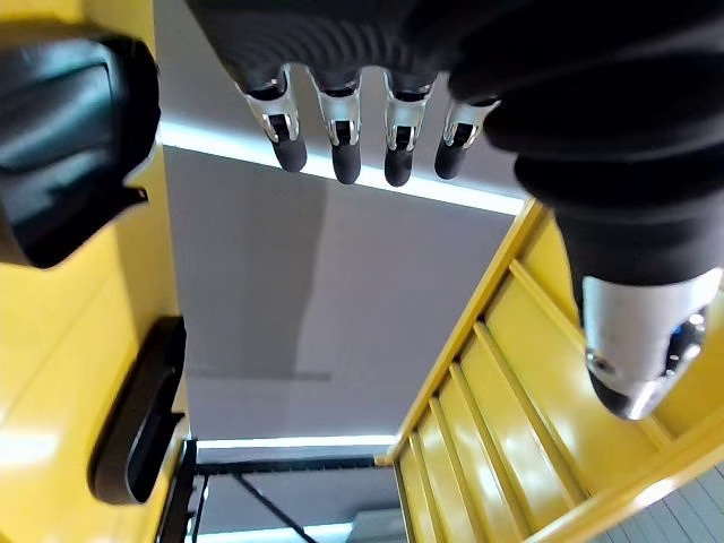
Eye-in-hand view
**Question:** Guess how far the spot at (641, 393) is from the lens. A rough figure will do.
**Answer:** Roughly 10 centimetres

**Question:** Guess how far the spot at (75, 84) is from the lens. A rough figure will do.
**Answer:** Roughly 25 centimetres

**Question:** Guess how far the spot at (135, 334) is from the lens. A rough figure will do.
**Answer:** Roughly 48 centimetres

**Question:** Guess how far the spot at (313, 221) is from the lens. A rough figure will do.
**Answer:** Roughly 85 centimetres

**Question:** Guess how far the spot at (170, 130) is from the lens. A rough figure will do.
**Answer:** Roughly 71 centimetres

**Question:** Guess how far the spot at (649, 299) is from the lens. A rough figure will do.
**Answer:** Roughly 7 centimetres

